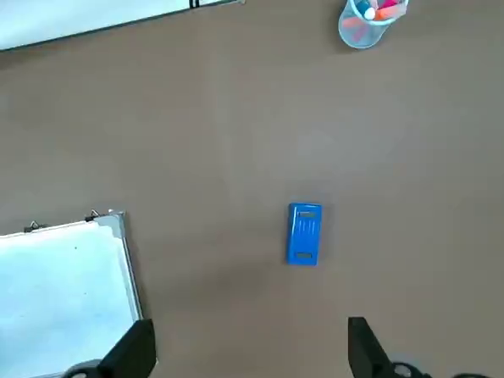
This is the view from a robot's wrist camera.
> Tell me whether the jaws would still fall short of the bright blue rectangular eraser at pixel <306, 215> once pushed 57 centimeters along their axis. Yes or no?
No
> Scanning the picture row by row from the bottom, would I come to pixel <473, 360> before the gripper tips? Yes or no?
Yes
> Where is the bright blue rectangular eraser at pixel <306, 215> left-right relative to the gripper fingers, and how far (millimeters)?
65 to the right
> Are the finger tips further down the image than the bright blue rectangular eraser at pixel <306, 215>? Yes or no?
Yes
